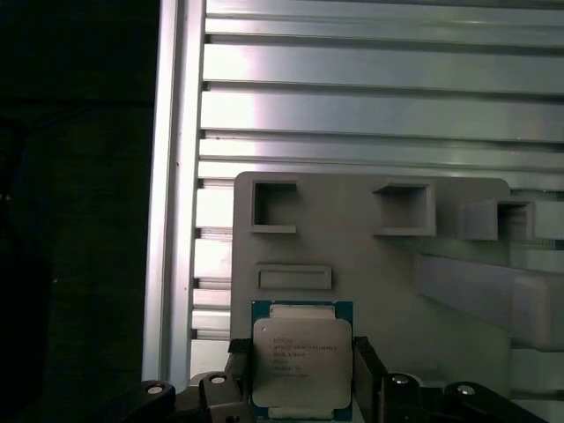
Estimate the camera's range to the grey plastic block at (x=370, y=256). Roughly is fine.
~27 centimetres
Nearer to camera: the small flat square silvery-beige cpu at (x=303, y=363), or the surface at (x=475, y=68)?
the small flat square silvery-beige cpu at (x=303, y=363)
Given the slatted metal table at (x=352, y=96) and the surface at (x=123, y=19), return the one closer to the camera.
the slatted metal table at (x=352, y=96)
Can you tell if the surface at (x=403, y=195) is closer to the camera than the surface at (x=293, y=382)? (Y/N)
N
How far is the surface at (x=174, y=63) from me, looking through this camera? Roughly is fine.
~28 centimetres
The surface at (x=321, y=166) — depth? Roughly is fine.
~28 centimetres
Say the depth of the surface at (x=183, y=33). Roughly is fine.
~29 centimetres
